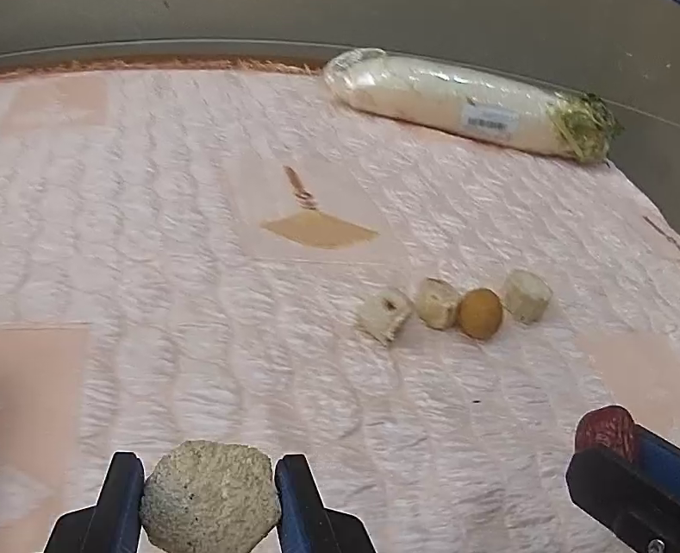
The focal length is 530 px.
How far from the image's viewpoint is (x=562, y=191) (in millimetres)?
486

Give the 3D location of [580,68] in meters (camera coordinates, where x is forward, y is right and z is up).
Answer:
(0.869, 0.467, 0.389)

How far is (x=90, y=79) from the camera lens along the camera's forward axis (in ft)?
1.62

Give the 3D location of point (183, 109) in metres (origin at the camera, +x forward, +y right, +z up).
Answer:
(0.463, -0.138, 0.159)

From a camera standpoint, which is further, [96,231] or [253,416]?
[96,231]

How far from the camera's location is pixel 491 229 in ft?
1.30

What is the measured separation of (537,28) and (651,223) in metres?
0.48

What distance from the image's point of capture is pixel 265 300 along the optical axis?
0.925ft

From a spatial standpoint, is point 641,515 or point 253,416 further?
point 253,416

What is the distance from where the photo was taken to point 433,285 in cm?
30.1

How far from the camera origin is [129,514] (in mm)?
87

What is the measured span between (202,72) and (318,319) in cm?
39.2

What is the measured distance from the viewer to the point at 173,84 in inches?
20.08

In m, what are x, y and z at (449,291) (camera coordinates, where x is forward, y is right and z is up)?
(0.299, 0.063, -0.007)

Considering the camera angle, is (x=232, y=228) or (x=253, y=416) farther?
(x=232, y=228)

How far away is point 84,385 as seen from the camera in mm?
214

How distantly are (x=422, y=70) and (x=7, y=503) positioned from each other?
0.48 m

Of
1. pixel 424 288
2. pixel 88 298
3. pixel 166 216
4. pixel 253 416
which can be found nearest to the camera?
pixel 253 416

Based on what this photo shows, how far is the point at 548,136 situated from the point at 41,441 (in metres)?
0.52

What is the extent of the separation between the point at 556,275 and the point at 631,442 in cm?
24.6

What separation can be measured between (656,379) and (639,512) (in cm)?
24.1

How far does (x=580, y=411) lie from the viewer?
0.885 feet

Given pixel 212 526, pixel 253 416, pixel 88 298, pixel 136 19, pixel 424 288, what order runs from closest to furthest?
pixel 212 526
pixel 253 416
pixel 88 298
pixel 424 288
pixel 136 19
